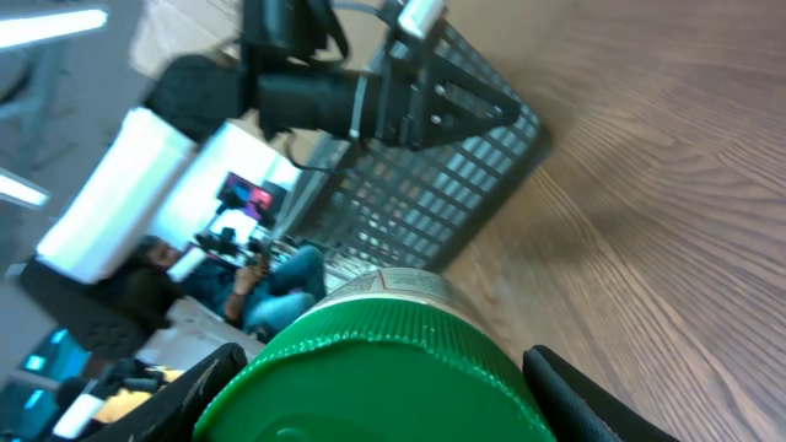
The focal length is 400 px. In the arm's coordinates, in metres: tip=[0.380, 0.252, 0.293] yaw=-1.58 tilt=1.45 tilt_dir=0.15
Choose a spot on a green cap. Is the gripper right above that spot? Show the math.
Green cap: at (381, 370)
Where the gripper would land: below the image
Offset right in the image ≈ 0.019 m
Offset up in the image ≈ -0.018 m, ignoring height (the point only appears above the landing spot because of the viewpoint)
Image right, in the arm's axes = (cos(yaw), sin(yaw)) = (cos(-1.58), sin(-1.58)) = (-0.009, -1.000)
Image up, in the arm's axes = (-sin(yaw), cos(yaw)) = (1.000, -0.009)
Move = offset right × image right + offset up × image up = 0.019 × (-0.009, -1.000) + (-0.018) × (1.000, -0.009) = (-0.018, -0.019) m
Target = tip + move = (0.380, 0.252) + (-0.018, -0.019) = (0.362, 0.233) m
Length of the move = √((-0.018)² + (-0.019)²) = 0.026 m
Lined up (within 0.02 m)? 0.026 ≥ 0.02, so no
